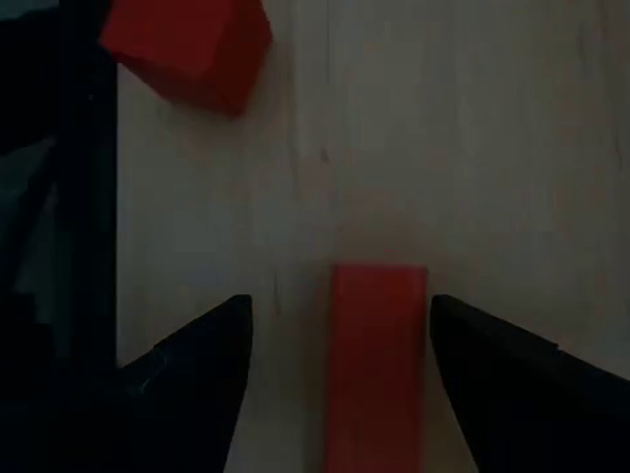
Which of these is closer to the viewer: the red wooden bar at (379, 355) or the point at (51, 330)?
The red wooden bar at (379, 355).
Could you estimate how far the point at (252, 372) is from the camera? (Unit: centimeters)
About 11.8 cm.
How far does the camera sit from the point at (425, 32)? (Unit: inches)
About 4.6 in.
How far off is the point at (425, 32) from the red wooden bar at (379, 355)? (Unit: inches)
About 3.4 in.
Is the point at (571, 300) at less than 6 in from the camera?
Yes.
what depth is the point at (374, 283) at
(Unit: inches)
About 3.9 in.
